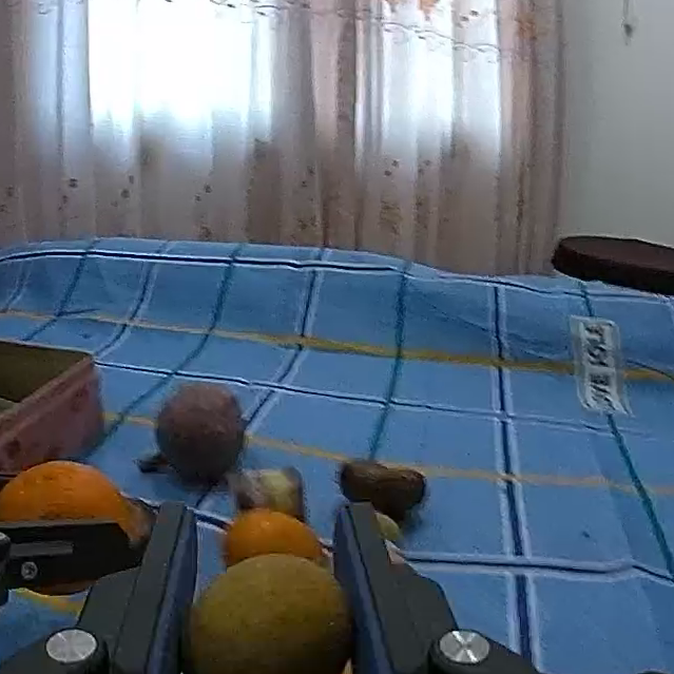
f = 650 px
width of the dark wrinkled ball located at (201, 430) in m?
Answer: About 0.044 meters.
Which is nearer to us in this shot, the dark wrinkled ball located at (201, 430) or the greenish-brown round fruit located at (266, 644)?
Answer: The greenish-brown round fruit.
If you measured straight from the greenish-brown round fruit located at (266, 644) to the dark wrinkled ball located at (201, 430) with a ruler, what would you get in m?
Answer: About 0.228 meters.
